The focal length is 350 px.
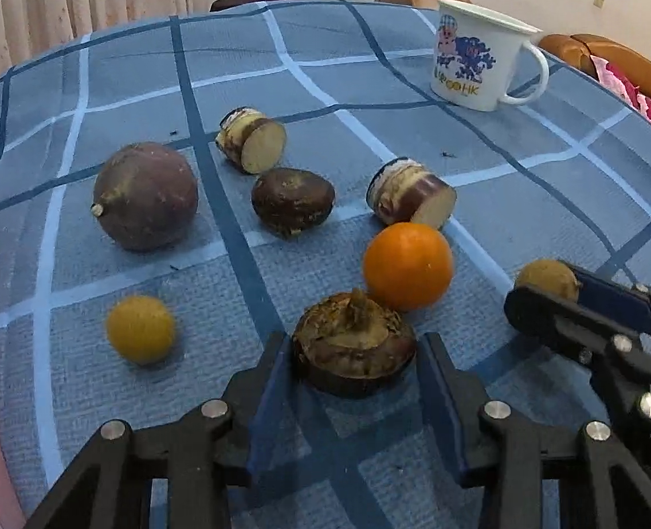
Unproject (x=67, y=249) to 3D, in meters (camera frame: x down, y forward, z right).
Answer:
(-0.007, 0.151, -0.138)

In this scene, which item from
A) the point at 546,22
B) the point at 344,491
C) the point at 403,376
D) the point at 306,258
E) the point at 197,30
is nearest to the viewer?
the point at 344,491

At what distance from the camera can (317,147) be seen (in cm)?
21.5

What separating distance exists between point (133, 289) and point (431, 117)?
24.7 centimetres

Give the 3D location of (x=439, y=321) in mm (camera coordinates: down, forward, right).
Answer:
(24, 140, 47)

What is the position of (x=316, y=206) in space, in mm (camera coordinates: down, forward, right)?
(-25, 154, -4)

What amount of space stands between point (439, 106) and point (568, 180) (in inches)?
5.11

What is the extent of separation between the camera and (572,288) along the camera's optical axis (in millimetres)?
110

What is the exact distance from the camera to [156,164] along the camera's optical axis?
0.13m

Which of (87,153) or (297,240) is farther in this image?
(87,153)

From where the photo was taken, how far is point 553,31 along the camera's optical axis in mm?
1730

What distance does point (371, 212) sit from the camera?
7.06 inches

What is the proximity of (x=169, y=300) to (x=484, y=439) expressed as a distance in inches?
5.01

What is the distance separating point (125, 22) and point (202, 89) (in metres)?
1.59

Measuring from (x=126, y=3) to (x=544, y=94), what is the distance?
6.000 feet

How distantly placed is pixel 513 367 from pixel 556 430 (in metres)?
0.06

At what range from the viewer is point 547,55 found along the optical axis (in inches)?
12.39

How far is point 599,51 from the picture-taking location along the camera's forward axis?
1.52 meters

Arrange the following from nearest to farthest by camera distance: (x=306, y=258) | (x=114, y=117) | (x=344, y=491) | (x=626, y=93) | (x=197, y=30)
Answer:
(x=344, y=491) → (x=306, y=258) → (x=114, y=117) → (x=197, y=30) → (x=626, y=93)

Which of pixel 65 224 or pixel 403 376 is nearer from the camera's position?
pixel 403 376

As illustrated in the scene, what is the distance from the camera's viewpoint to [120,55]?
0.870 ft

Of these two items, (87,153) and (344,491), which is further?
(87,153)

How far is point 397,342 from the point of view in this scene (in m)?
0.11
